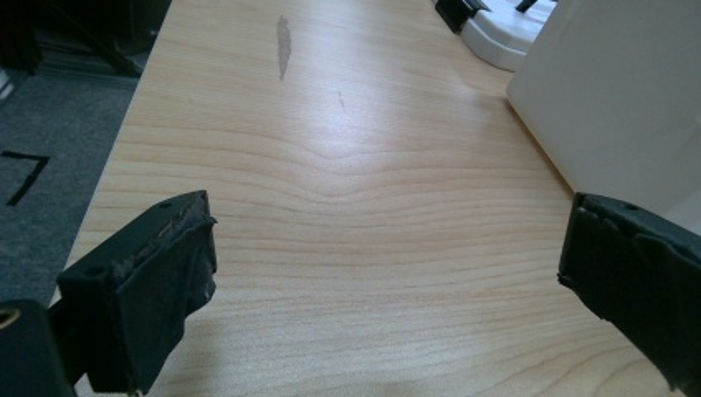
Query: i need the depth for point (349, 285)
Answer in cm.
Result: 14.9 cm
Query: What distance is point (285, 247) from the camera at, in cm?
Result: 15.2 cm
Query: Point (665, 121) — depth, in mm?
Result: 184 mm
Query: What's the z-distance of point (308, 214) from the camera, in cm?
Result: 16.7 cm
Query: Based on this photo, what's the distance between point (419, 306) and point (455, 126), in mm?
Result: 153 mm
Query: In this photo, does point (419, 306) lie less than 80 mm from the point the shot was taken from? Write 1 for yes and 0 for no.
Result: 0
